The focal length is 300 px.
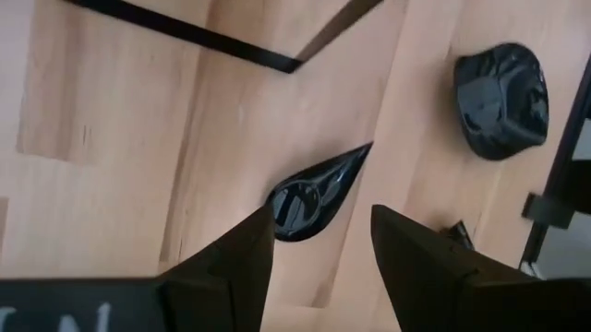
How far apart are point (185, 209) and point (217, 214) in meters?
0.022

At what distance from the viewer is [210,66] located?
19.8cm

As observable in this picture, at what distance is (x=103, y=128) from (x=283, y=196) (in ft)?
0.407

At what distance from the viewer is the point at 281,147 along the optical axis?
0.716ft

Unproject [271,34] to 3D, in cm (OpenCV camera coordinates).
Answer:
(-1.8, -9.2, 20.4)

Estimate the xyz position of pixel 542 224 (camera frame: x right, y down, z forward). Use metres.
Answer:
(0.243, 0.055, 0.294)

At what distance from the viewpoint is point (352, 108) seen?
22.7 centimetres

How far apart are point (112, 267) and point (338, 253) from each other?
16.5cm

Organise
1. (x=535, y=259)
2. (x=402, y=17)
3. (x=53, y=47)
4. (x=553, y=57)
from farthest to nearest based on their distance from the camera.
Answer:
(x=535, y=259), (x=553, y=57), (x=402, y=17), (x=53, y=47)

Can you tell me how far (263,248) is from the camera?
0.084 m

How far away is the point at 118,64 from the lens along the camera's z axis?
18.4 cm

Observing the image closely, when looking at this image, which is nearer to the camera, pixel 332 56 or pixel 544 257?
pixel 332 56

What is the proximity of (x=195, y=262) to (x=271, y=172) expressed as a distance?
15.5cm

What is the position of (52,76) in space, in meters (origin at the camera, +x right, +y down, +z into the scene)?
(-0.147, -0.055, 0.177)

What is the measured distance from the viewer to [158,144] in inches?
7.77

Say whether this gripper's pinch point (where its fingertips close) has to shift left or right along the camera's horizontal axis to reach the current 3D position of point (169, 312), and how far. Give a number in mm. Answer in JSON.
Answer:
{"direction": "left", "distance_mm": 26}

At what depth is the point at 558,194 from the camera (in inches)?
11.65

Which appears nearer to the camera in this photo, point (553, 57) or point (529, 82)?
point (529, 82)

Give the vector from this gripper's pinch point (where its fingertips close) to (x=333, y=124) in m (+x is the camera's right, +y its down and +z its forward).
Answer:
(0.017, -0.053, 0.116)

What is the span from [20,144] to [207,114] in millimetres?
110

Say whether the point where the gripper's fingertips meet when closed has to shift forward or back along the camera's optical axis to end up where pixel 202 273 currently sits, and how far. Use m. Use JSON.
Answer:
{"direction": "back", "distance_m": 0.049}

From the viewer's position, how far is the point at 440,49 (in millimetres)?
238

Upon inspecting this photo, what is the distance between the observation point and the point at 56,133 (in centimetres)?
18.2

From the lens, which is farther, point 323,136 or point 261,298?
point 323,136

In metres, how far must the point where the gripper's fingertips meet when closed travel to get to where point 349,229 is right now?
0.140

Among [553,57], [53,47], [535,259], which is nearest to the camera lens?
[53,47]

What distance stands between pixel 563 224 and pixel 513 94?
0.166 meters
